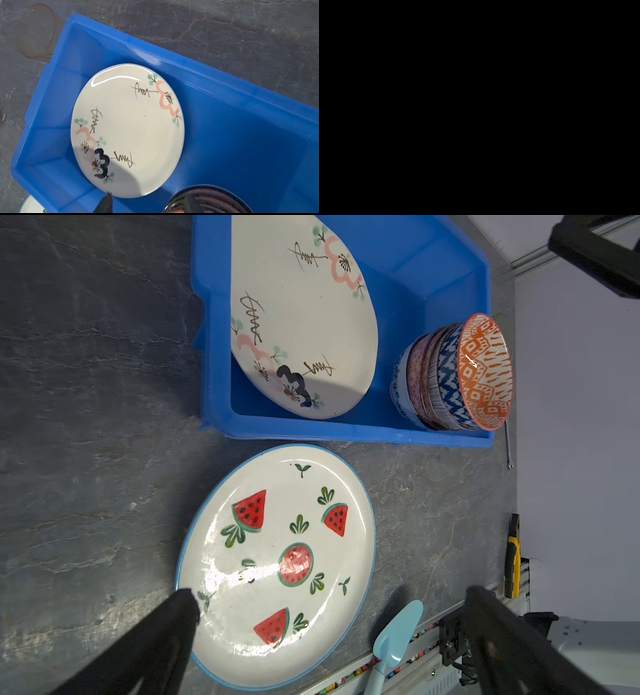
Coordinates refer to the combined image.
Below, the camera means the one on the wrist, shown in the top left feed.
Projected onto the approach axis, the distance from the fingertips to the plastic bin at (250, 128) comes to 14.9 centimetres.
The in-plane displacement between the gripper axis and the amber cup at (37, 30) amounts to 17.2 centimetres to the left and 5.3 centimetres up.
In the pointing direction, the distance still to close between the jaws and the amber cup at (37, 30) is 24.6 centimetres.
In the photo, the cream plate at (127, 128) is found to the left of the gripper.
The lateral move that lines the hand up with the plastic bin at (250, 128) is 14.7 centimetres to the right.
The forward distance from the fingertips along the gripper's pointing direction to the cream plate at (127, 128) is 19.1 centimetres.
